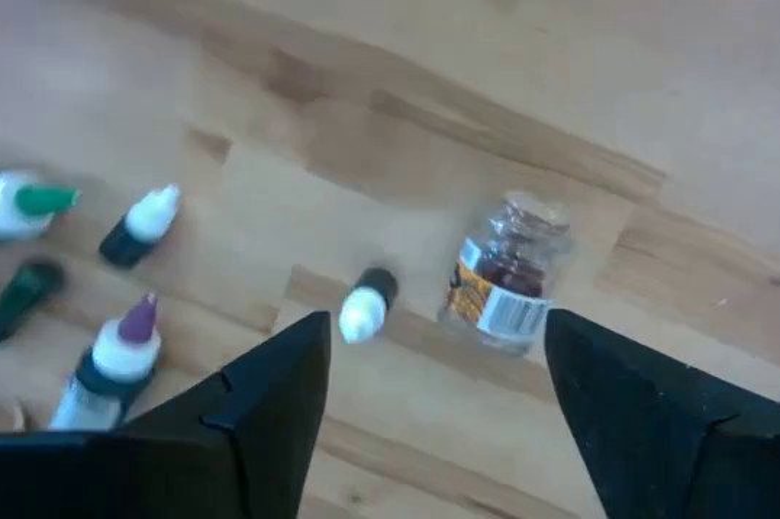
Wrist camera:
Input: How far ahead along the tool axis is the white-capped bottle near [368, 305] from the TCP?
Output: The white-capped bottle near [368, 305]: 7cm.
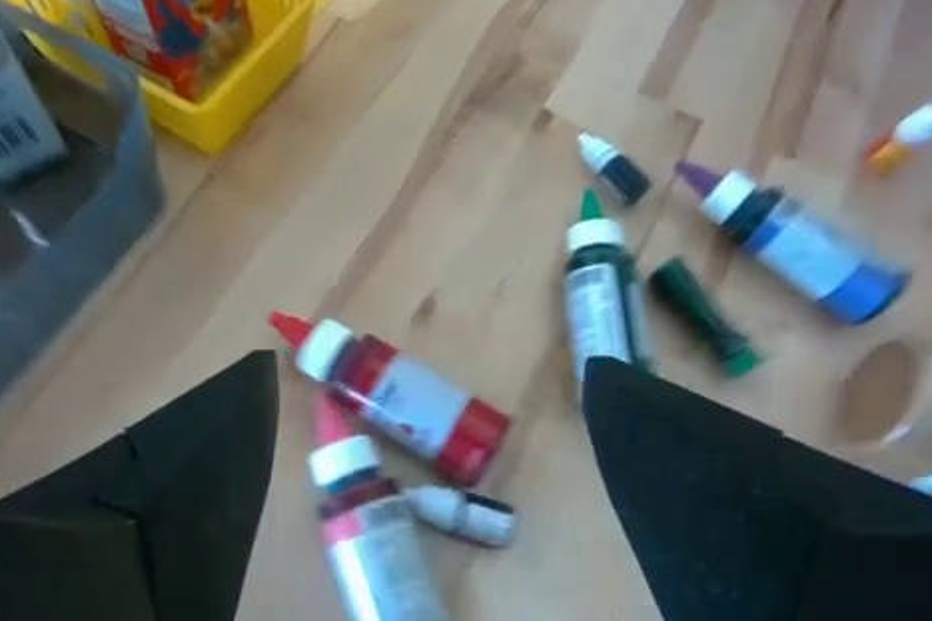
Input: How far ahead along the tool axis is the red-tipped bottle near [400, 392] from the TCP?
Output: The red-tipped bottle near [400, 392]: 15cm.
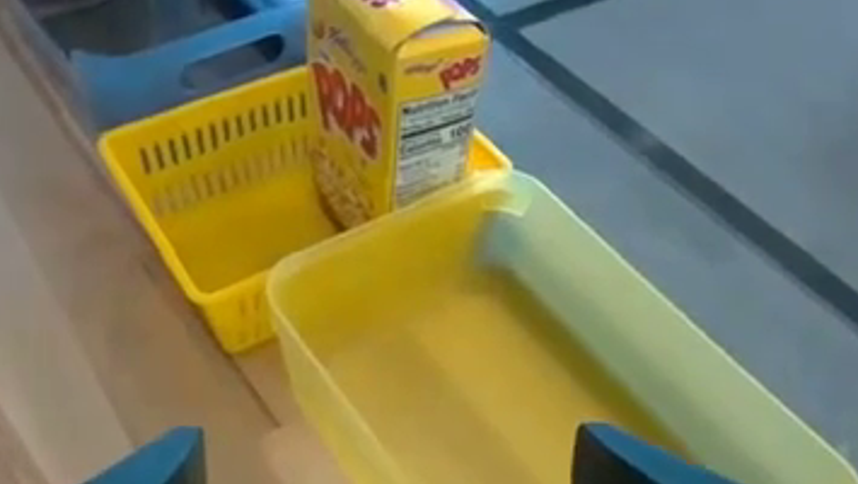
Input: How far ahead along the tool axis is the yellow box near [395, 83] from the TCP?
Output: The yellow box near [395, 83]: 20cm.
